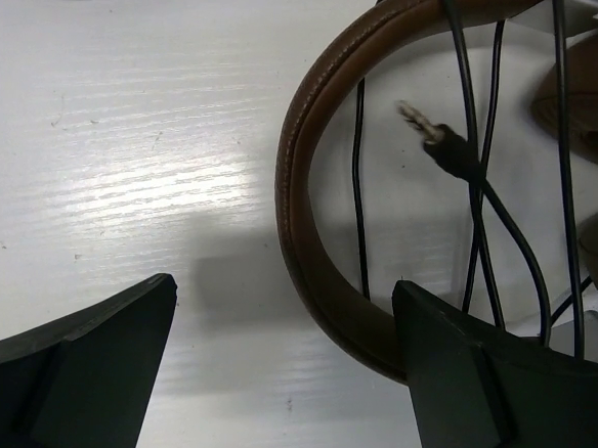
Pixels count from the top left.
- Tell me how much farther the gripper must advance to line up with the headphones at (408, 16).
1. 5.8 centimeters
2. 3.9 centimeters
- 2
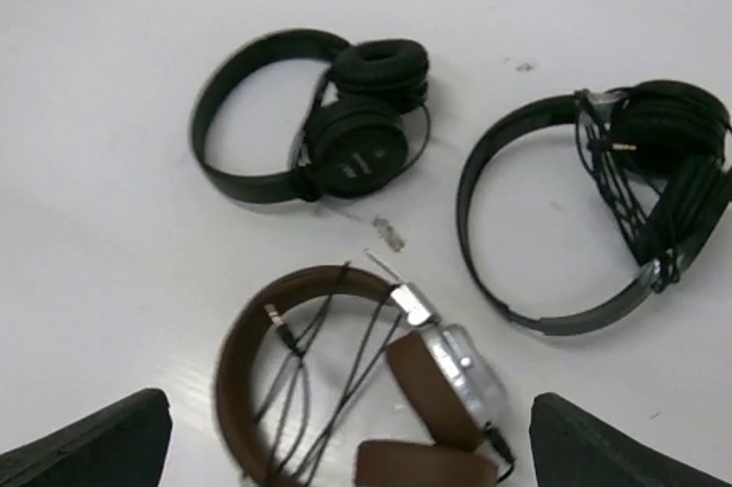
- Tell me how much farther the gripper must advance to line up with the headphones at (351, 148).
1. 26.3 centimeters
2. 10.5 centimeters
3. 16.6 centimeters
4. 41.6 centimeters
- 1
